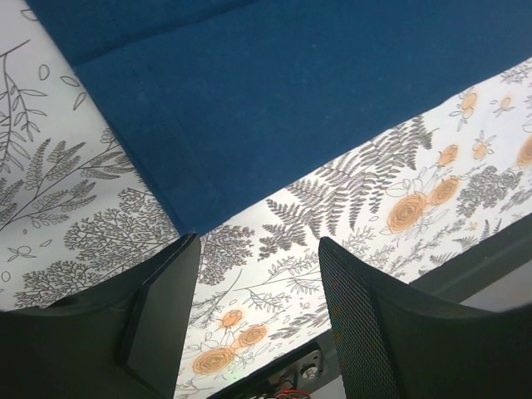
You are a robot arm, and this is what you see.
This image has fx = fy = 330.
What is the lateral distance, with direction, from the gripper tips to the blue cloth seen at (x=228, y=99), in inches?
left by 0.6 inches
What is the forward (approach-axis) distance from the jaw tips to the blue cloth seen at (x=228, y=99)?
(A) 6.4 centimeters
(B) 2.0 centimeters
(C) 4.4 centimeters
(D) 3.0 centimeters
A
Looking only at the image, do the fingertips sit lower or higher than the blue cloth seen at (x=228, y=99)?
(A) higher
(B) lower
B
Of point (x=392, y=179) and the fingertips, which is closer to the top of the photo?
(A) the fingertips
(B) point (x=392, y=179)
B
